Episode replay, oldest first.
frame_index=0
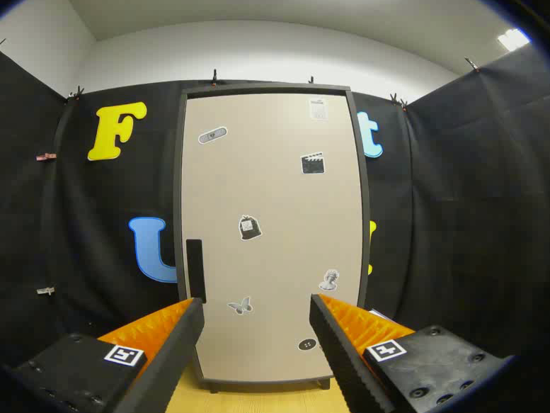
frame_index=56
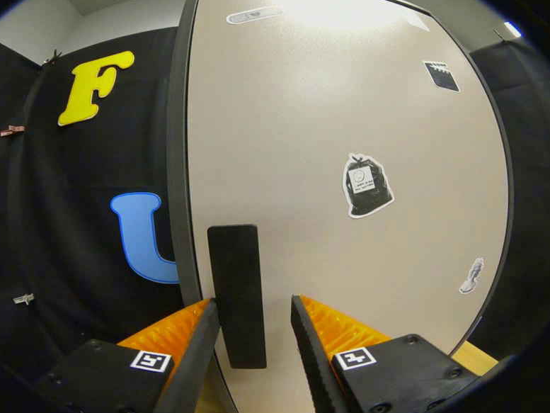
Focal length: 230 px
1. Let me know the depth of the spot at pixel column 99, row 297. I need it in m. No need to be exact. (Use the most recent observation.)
Depth: 0.52 m.
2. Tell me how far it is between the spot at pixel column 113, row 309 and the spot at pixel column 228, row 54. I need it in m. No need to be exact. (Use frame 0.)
Approximately 1.56 m.
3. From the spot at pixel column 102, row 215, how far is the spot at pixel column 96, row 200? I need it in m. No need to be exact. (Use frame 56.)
About 0.05 m.
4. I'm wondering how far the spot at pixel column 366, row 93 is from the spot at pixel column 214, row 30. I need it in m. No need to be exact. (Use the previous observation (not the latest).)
The distance is about 1.04 m.
